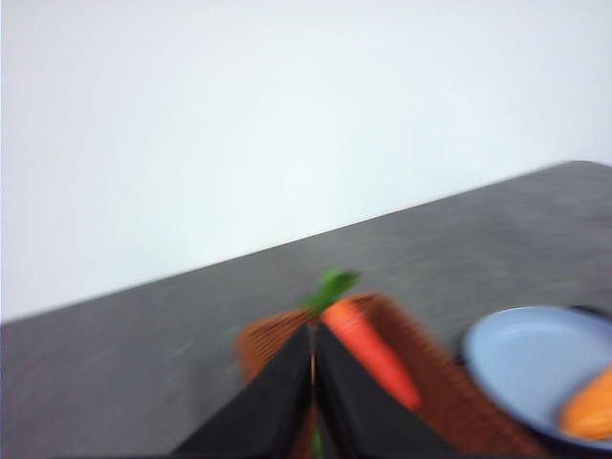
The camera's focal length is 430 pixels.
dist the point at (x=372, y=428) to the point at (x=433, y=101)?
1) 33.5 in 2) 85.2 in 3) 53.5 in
1
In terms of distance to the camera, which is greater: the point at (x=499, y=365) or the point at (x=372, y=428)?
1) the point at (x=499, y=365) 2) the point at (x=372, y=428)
1
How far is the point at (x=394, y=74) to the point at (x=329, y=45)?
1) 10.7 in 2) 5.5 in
2
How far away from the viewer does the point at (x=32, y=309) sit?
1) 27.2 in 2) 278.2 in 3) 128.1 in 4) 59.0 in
1
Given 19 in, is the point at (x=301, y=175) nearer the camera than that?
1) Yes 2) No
2
